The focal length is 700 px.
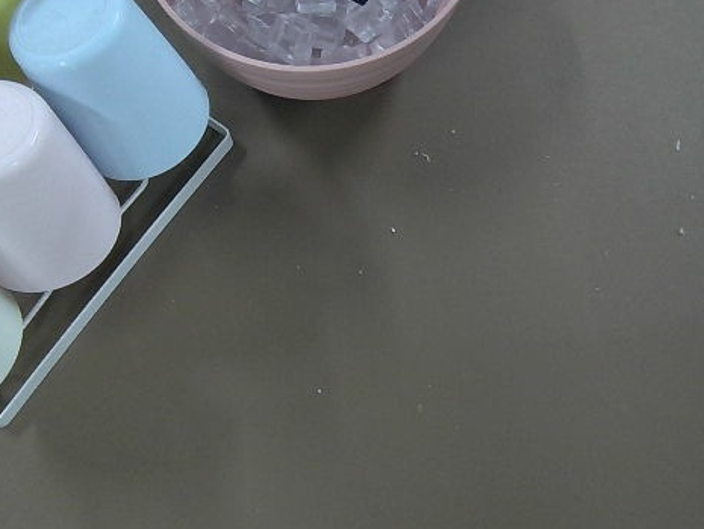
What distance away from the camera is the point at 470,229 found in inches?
17.64

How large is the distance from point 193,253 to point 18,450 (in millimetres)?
153

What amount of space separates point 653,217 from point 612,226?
2.7cm

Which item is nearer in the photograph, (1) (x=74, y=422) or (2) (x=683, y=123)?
(1) (x=74, y=422)

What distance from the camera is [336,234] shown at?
448 mm

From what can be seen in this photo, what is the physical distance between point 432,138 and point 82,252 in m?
0.235

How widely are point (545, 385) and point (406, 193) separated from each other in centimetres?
14.7

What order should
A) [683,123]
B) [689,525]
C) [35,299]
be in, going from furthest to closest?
[683,123] → [35,299] → [689,525]

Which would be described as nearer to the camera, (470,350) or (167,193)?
(470,350)

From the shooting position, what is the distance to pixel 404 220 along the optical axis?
450 mm

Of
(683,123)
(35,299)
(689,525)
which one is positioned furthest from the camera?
(683,123)

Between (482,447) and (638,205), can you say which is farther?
(638,205)

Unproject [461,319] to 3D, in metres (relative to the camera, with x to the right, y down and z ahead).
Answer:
(0.067, 0.033, 0.432)

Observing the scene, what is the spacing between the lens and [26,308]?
434mm

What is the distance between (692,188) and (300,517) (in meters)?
0.318

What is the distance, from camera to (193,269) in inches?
17.40

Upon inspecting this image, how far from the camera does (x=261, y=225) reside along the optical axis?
45.0cm

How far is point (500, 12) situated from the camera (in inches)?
19.40

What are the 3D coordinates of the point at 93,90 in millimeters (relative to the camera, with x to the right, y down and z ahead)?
(-117, -78, 315)

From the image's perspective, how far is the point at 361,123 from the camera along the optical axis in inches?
18.49

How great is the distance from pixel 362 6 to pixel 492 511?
31.1 cm

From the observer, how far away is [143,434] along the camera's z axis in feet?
1.356

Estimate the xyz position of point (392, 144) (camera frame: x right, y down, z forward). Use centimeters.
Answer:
(2.7, -7.9, 46.5)
